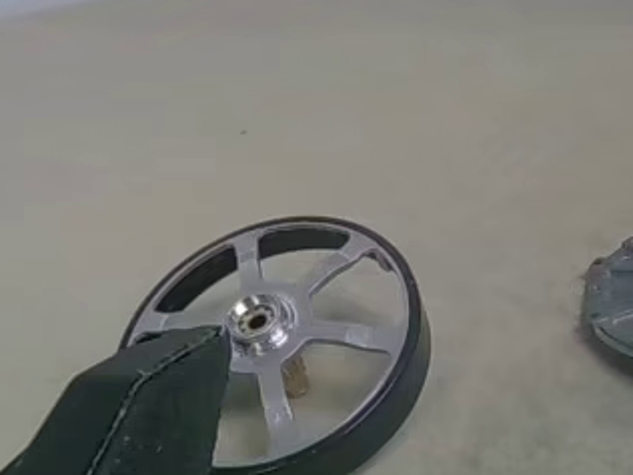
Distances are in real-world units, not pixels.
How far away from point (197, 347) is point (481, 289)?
148 millimetres

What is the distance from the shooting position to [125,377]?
7.9 centimetres

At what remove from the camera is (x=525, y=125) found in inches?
12.64

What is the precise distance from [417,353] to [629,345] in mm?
55

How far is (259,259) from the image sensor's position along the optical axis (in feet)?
0.672

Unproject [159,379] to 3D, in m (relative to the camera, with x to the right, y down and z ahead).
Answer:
(-0.016, 0.014, 0.081)

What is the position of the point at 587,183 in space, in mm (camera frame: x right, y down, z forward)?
(97, -19, 274)

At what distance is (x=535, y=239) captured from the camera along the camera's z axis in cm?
24.6

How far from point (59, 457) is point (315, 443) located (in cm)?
10.0

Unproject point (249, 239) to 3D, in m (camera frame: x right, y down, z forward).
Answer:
(-0.017, 0.001, 0.207)

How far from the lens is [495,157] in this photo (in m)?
0.298

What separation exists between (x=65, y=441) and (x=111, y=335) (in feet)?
0.525

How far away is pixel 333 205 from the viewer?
27.9 cm

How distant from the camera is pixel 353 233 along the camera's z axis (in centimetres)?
19.9

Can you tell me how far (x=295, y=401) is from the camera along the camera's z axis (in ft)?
0.625

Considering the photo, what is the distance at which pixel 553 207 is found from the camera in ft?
0.858

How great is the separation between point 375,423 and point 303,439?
0.62 inches

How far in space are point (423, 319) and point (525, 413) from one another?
1.33 inches
